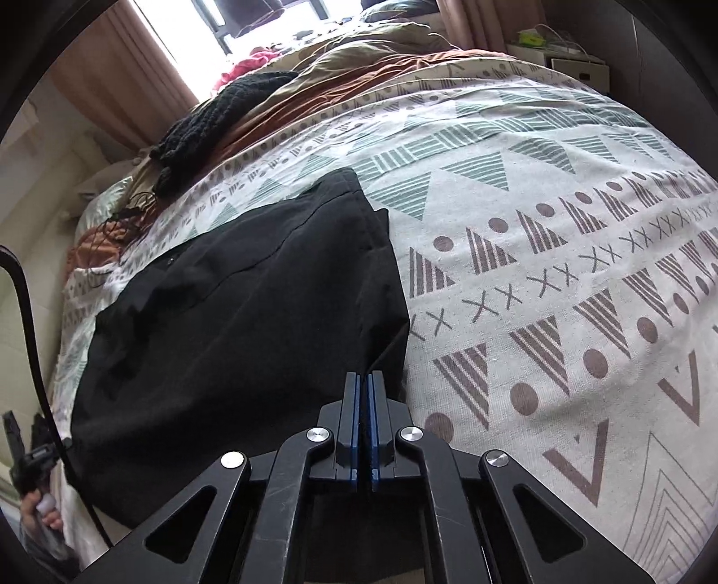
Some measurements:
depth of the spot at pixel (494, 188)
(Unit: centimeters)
~21.9 cm
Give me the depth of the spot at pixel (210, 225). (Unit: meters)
~0.406 m
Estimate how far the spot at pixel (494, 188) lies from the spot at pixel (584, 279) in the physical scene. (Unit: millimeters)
~122 mm
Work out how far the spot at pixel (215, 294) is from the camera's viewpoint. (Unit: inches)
~9.2 in
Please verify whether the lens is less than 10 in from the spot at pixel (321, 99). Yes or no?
no
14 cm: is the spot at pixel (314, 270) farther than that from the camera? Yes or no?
yes
